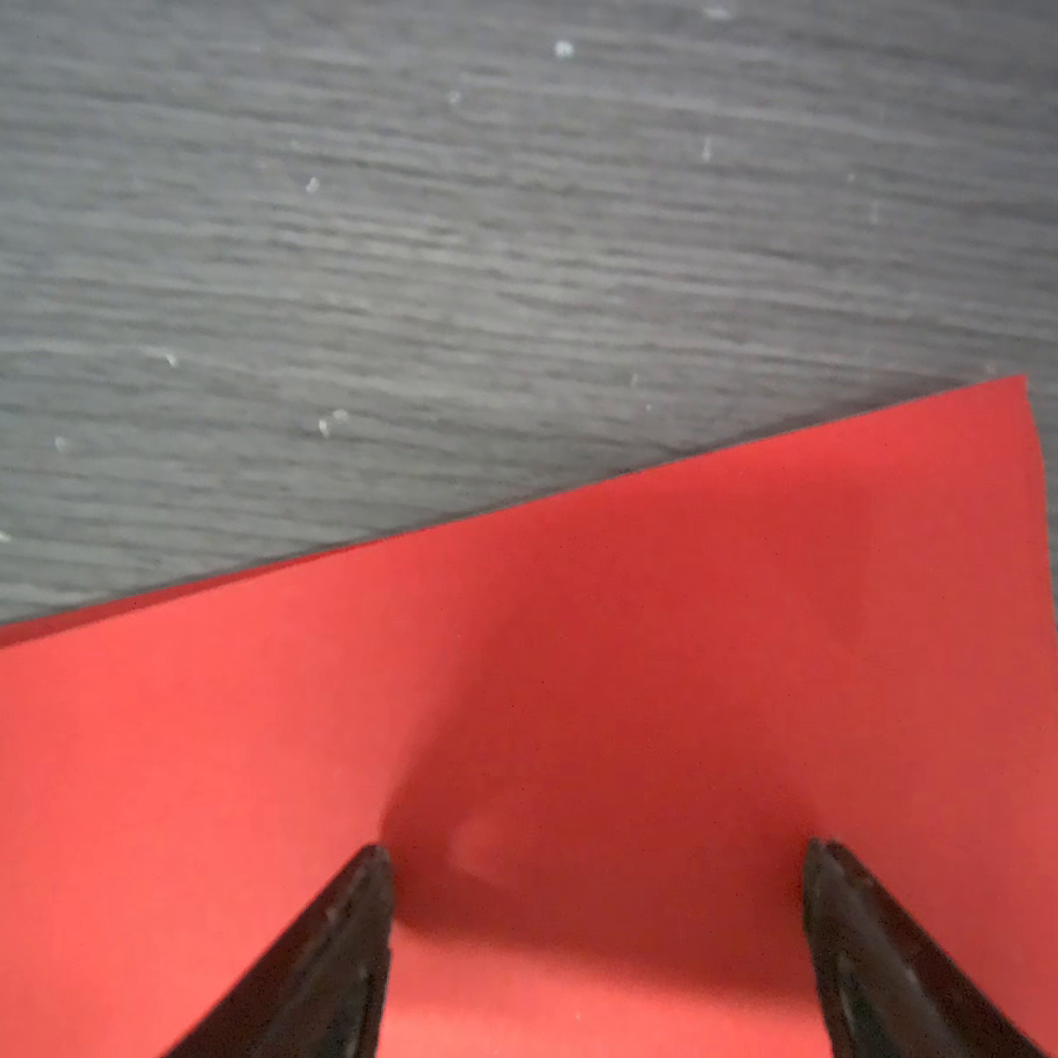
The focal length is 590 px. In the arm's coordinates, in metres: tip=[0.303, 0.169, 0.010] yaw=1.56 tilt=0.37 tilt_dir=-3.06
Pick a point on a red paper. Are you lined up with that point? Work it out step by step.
Red paper: at (682, 666)
Going straight down, the gripper lands at: (618, 872)
Offset right in the image ≈ 0.010 m
Offset up in the image ≈ 0.032 m
Image right, in the arm's axes = (cos(yaw), sin(yaw)) = (cos(1.56), sin(1.56)) = (0.011, 1.000)
Image up, in the arm's axes = (-sin(yaw), cos(yaw)) = (-1.000, 0.011)
Move = offset right × image right + offset up × image up = 0.010 × (0.011, 1.000) + 0.032 × (-1.000, 0.011) = (-0.032, 0.010) m
Target = tip + move = (0.303, 0.169) + (-0.032, 0.010) = (0.271, 0.179) m
Length of the move = √((-0.032)² + 0.010²) = 0.034 m
Lined up (within 0.02 m)? 0.034 ≥ 0.02, so no
